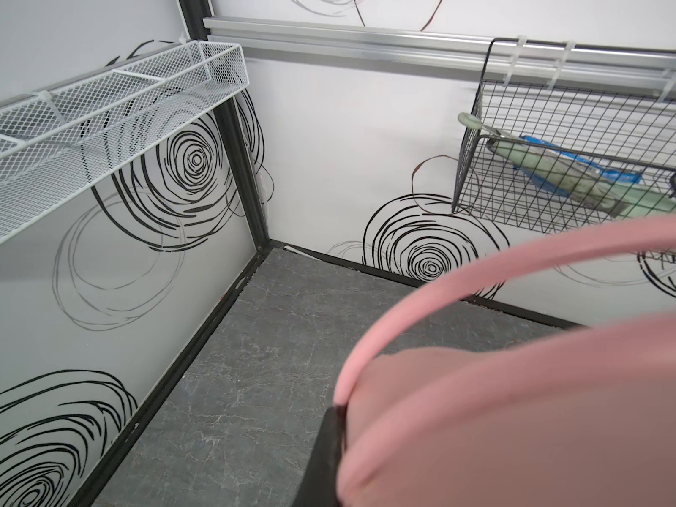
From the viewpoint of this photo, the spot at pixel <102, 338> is 43cm away.
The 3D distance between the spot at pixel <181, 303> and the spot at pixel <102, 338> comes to 14cm.
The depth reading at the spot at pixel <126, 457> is 43cm.
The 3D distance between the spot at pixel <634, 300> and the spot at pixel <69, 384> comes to 94cm.
